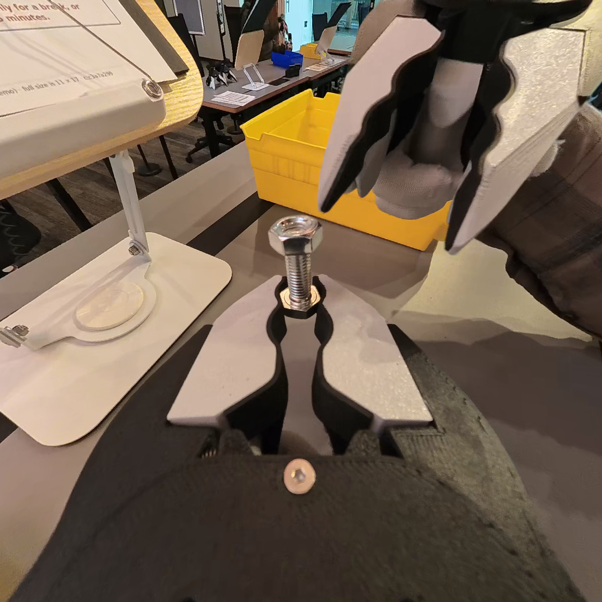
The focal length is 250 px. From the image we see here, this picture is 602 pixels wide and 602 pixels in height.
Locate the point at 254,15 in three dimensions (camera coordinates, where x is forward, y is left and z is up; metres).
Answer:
(1.796, 0.333, 2.030)

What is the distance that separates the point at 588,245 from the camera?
17.9 cm

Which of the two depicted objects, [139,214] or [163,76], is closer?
[163,76]

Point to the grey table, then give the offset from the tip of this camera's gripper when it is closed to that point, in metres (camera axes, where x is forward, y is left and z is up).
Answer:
(208,208), offset (0.250, 0.144, 0.133)

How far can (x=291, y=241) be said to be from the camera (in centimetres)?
8.4

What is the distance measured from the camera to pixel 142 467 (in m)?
0.05

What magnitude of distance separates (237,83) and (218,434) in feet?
9.76

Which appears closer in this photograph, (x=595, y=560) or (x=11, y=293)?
(x=595, y=560)

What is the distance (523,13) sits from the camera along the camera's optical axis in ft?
0.33

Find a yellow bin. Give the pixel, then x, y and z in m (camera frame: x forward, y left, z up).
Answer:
[286, 153], at (0.322, 0.018, 0.188)

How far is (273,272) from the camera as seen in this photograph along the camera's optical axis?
0.32m

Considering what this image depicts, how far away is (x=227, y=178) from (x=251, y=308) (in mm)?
431

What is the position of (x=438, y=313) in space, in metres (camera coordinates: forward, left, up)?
(0.286, -0.156, -0.014)

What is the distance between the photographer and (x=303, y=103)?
43.4 centimetres

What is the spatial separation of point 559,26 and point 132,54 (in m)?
0.25

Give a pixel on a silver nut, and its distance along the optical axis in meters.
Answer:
(295, 235), 0.084 meters

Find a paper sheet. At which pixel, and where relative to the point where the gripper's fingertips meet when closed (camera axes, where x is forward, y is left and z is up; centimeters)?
[65,65], offset (1.2, 14.4, 13.4)

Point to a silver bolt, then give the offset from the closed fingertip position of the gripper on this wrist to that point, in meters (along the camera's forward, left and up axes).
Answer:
[297, 277], offset (-0.044, 0.002, -0.001)

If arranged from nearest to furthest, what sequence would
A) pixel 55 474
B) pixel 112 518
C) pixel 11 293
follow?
pixel 112 518 < pixel 55 474 < pixel 11 293

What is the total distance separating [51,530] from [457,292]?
16.30 inches

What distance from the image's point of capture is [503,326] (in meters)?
0.28

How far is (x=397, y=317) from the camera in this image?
280mm
